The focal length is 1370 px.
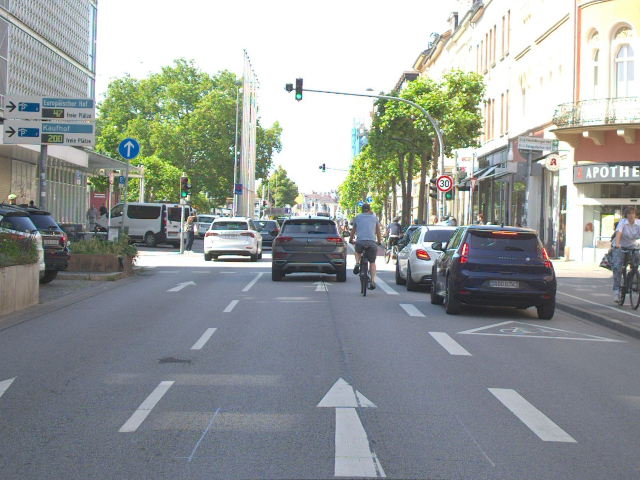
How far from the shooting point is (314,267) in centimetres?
3148

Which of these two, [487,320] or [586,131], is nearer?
[487,320]

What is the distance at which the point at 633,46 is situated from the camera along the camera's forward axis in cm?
4994

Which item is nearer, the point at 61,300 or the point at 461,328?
the point at 461,328

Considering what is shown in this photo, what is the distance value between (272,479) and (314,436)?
1581mm

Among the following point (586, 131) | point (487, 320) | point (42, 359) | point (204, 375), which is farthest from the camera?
point (586, 131)

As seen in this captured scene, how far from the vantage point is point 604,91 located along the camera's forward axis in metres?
51.5

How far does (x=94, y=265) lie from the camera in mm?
33102

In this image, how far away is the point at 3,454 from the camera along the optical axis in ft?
29.0

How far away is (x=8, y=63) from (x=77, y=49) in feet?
50.8

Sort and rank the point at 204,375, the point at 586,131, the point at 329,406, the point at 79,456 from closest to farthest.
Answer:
the point at 79,456 < the point at 329,406 < the point at 204,375 < the point at 586,131

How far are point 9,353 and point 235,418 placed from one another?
568cm

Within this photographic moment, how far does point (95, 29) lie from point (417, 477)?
232 ft

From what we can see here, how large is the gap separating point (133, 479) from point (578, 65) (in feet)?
160

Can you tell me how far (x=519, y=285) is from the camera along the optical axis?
22.0 metres

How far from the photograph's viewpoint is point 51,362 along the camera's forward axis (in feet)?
47.4

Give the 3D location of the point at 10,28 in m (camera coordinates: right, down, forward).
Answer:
(-12.72, -8.63, 56.44)

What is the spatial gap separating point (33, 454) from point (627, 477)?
12.5ft

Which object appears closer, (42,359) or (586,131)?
(42,359)

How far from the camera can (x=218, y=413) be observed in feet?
35.5

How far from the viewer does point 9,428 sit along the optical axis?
998 centimetres

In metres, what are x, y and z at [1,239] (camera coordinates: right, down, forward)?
(-4.85, -0.01, 20.93)

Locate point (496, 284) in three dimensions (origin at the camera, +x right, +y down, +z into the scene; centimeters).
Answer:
(283, 72, 2202)
